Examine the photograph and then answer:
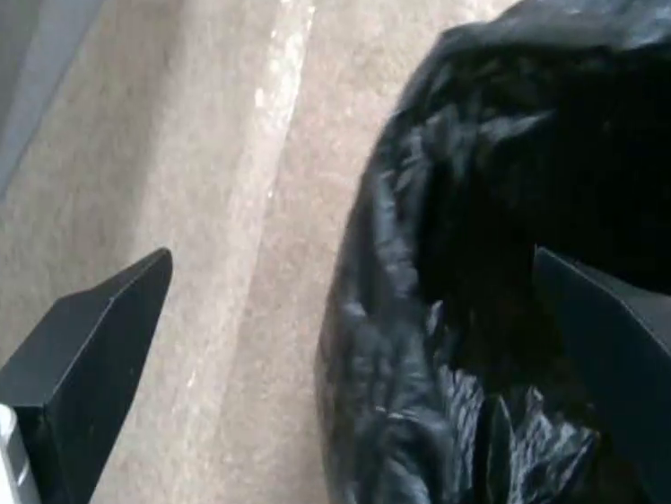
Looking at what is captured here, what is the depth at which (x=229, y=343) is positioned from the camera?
1.339 feet

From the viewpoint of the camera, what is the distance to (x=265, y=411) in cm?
39.4

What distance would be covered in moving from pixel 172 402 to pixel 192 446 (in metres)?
0.04

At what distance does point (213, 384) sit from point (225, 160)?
0.17 metres

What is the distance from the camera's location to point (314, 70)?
0.49 metres

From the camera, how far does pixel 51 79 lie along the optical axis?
454 millimetres

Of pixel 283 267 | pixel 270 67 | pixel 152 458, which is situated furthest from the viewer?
pixel 270 67

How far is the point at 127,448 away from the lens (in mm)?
377

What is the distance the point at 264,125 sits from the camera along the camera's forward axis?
1.544 ft

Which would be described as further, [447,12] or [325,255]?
[447,12]

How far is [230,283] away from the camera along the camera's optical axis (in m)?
0.42

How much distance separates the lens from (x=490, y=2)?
1.722 feet

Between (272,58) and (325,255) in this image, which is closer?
(325,255)

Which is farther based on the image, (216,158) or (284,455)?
(216,158)

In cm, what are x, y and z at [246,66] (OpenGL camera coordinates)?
(-10.1, 15.7, -48.9)

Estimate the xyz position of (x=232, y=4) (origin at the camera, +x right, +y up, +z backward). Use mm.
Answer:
(-121, 218, -511)

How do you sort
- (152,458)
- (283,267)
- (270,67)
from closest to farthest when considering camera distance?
1. (152,458)
2. (283,267)
3. (270,67)

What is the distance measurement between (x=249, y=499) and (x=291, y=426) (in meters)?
0.06

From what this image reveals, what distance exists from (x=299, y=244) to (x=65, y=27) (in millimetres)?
306

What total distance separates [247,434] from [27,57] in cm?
34.9

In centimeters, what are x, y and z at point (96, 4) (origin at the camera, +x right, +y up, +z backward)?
(-27.5, 21.4, -48.9)

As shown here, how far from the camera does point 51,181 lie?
0.44 meters

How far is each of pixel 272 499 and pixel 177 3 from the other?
42.3 centimetres
